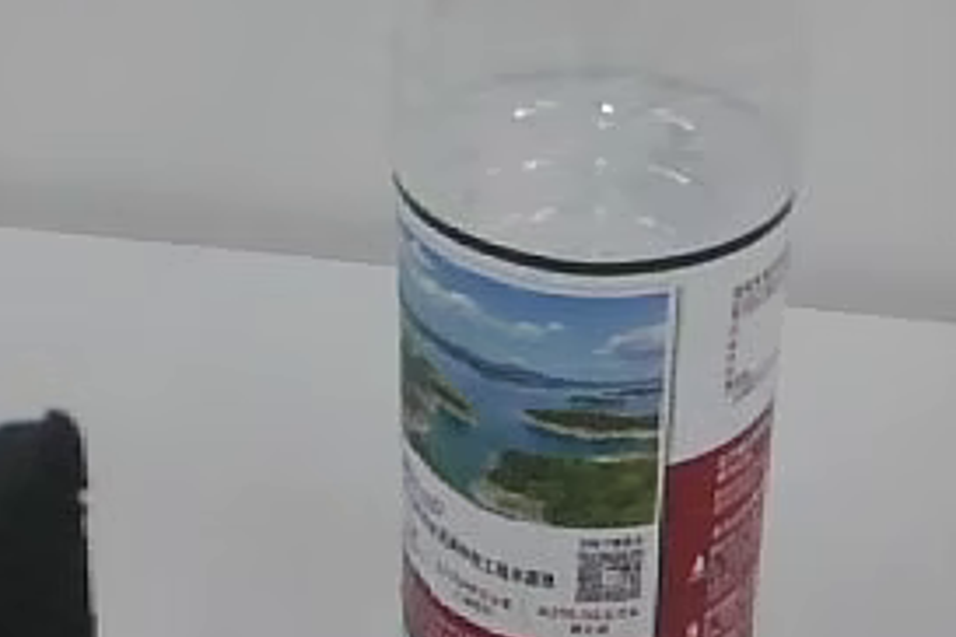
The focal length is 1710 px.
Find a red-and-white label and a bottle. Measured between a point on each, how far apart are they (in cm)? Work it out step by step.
Red-and-white label: pixel (586, 411), depth ≈ 25.3 cm
Bottle: pixel (600, 43), depth ≈ 23.9 cm
Difference in the image plane ≈ 5.4 cm
Depth difference = 25.3 - 23.9 = 1.4 cm
Straight-line distance = √(difference in the image plane² + depth difference²) = √(5.4² + 1.4²) = 5.6 cm
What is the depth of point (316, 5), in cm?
47.2
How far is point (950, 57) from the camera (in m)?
0.451
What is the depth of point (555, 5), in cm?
23.8
